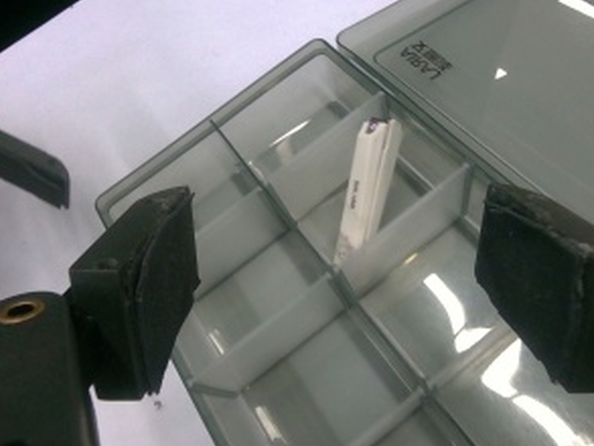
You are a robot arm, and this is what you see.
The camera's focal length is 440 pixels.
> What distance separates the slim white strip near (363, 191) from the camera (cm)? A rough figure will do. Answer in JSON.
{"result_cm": 18}
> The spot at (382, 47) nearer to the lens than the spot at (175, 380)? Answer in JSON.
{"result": false}
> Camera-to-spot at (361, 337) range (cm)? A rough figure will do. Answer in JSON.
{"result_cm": 18}
